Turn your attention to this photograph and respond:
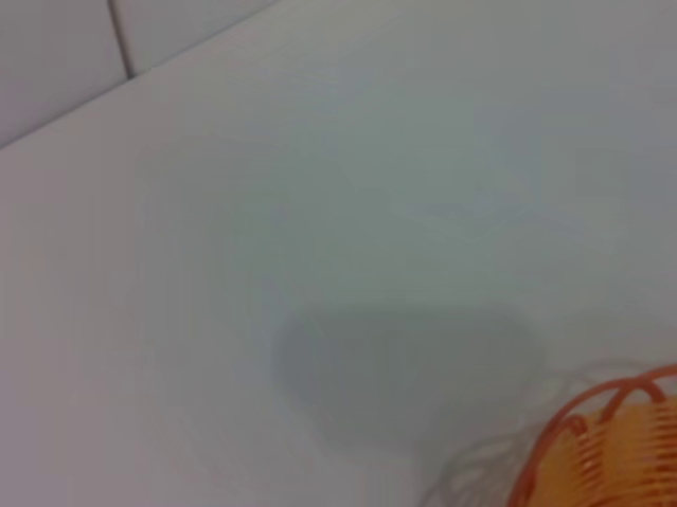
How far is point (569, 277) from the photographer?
0.291m

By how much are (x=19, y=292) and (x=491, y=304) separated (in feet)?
0.676

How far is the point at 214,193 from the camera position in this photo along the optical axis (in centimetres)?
31.8

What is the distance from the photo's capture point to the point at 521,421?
0.824 ft

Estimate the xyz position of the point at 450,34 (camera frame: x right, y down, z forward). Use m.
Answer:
(0.068, -0.133, 0.394)

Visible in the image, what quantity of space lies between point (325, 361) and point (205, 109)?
0.166 metres

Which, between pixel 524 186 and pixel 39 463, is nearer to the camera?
pixel 39 463

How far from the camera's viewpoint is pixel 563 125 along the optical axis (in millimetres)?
349

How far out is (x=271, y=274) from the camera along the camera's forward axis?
0.290 meters

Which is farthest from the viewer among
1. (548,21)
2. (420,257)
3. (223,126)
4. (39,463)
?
(548,21)

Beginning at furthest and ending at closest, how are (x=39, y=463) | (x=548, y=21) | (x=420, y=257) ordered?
1. (x=548, y=21)
2. (x=420, y=257)
3. (x=39, y=463)

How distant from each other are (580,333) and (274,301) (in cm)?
13.0

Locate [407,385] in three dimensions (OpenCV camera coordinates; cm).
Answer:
(2.8, 5.3, 25.9)

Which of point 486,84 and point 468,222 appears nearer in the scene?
point 468,222

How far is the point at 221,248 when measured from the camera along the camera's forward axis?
0.980 ft

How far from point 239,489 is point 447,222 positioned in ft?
0.501

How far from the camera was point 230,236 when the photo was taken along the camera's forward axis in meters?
0.303

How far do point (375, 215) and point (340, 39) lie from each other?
5.37 inches

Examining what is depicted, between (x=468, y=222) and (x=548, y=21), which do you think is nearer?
(x=468, y=222)

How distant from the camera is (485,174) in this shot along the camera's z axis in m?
0.327

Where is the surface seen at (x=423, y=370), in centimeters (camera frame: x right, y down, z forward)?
(3.4, 4.8, 26.3)

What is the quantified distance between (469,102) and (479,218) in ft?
0.271

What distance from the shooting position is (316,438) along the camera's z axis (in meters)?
0.246
